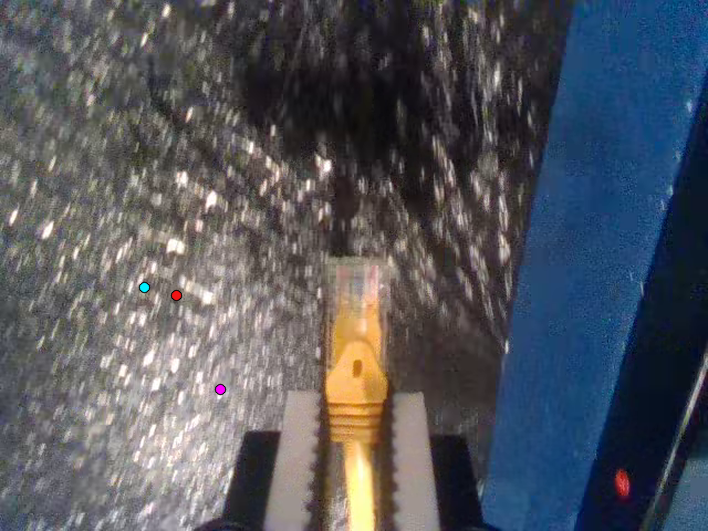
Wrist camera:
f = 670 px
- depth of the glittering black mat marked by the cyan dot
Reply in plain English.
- It's about 0.187 m away.
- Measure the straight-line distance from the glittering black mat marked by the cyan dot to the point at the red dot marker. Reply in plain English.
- Best guess: 0.009 m.
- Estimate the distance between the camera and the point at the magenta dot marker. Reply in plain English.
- 0.211 m from the camera.
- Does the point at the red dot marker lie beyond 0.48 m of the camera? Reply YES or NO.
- NO
